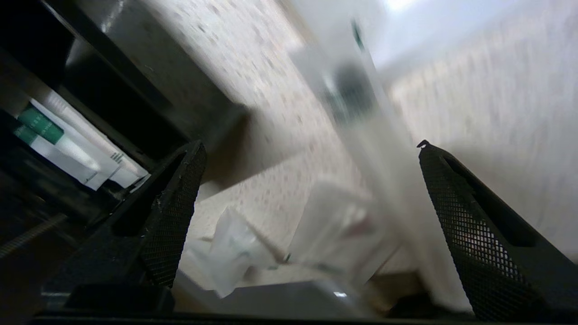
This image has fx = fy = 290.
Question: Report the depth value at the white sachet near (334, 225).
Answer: 0.200 meters.

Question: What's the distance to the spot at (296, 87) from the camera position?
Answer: 0.149 meters.

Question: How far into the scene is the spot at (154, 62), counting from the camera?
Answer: 0.173 meters.

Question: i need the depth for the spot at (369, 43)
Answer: 0.123 meters.

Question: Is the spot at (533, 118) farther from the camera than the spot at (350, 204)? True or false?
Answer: False.

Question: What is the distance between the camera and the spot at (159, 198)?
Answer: 0.085 meters.

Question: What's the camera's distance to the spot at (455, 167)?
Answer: 0.101 meters.

